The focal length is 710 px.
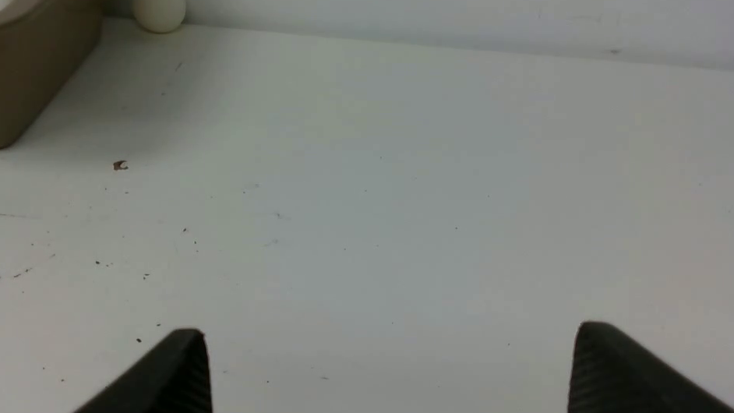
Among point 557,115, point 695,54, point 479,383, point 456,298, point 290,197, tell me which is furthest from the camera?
point 695,54

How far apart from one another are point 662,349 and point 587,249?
71 millimetres

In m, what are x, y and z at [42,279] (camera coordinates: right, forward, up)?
(-0.154, 0.337, -0.034)

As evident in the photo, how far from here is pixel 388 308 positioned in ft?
1.094

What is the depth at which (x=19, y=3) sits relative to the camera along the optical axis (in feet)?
1.212

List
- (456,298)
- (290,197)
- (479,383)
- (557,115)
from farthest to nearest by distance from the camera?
(557,115) → (290,197) → (456,298) → (479,383)

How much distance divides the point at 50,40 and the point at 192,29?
15.9cm

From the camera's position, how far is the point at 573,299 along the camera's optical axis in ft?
1.136

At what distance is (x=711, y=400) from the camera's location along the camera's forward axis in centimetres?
9.0

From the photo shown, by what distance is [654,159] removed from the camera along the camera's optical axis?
45.9 cm

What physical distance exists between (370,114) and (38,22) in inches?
8.24

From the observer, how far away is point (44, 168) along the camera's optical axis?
0.410 m

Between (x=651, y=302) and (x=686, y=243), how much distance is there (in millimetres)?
61

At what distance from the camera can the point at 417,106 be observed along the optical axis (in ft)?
1.620

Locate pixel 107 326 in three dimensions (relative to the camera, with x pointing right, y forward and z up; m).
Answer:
(-0.115, 0.315, -0.053)

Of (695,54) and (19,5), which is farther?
(695,54)

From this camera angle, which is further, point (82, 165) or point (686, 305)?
point (82, 165)

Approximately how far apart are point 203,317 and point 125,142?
0.534 ft

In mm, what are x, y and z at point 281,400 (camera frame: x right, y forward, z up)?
(-35, 288, -79)

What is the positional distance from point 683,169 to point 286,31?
0.324 metres

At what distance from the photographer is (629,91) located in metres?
0.535

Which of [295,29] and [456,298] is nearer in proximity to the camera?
[456,298]

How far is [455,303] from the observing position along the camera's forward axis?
1.113ft
